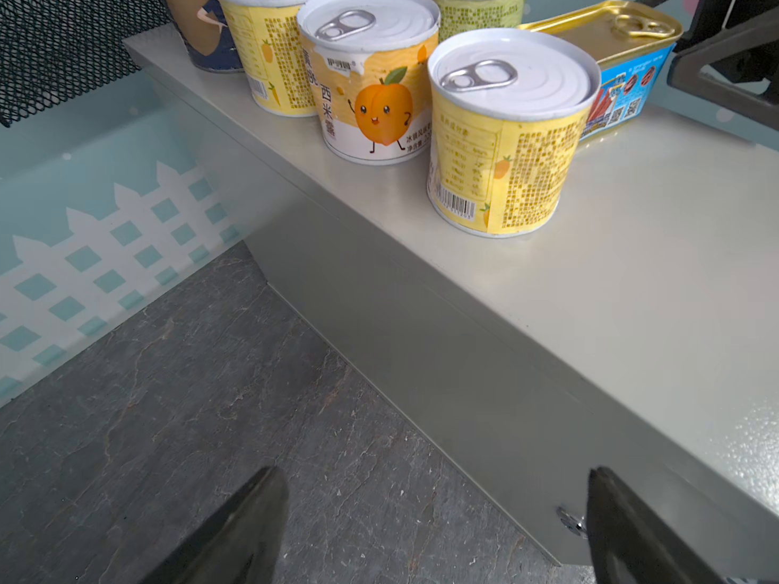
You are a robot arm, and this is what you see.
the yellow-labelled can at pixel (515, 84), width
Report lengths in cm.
6.3 cm, roughly.

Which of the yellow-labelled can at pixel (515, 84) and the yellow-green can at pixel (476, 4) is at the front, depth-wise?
It looks like the yellow-labelled can is nearer.

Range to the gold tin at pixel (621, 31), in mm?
The depth is 206 mm.

